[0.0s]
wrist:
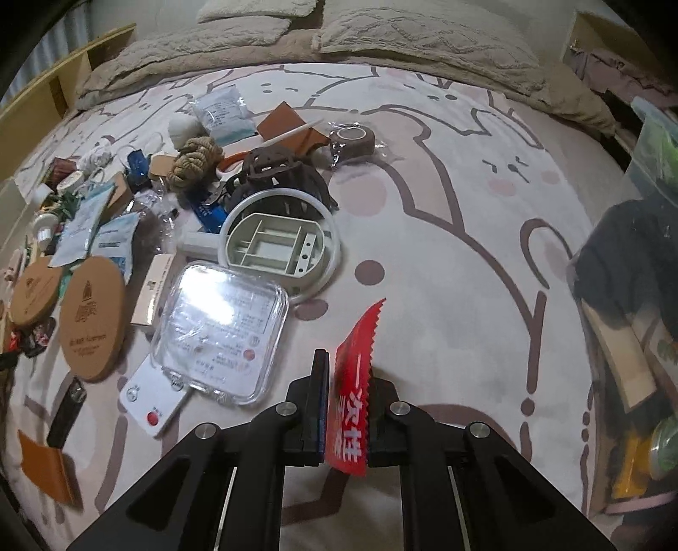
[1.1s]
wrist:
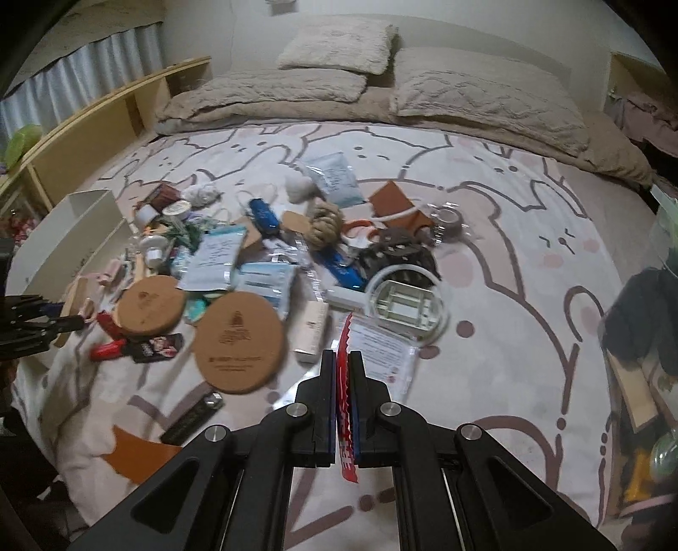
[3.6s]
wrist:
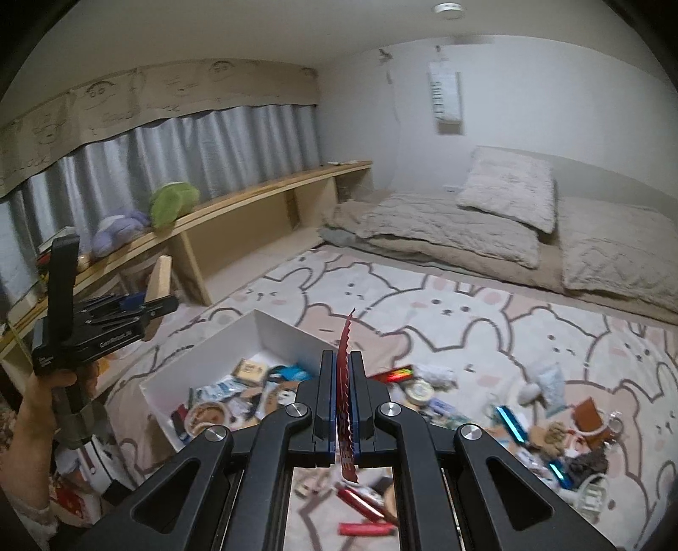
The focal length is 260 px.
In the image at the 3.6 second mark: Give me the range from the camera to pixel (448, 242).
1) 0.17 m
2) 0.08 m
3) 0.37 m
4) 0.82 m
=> 4
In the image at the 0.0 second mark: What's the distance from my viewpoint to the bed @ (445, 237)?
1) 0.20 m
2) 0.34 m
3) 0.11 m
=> 1
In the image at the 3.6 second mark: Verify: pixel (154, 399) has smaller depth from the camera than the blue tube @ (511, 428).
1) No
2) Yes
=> 1
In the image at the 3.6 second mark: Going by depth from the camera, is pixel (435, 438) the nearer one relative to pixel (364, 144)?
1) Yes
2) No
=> 1
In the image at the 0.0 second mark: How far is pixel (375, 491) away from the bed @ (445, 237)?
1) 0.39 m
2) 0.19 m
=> 2
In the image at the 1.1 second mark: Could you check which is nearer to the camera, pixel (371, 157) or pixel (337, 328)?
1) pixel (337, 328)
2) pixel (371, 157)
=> 1
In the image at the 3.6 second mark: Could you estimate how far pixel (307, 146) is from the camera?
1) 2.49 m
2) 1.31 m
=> 2
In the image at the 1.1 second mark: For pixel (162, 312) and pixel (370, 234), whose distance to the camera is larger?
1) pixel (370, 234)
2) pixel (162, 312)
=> 1
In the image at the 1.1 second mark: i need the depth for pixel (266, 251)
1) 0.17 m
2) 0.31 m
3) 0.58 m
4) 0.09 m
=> 2
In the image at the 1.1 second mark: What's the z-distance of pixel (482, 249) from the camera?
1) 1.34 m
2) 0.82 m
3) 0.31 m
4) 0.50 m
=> 3
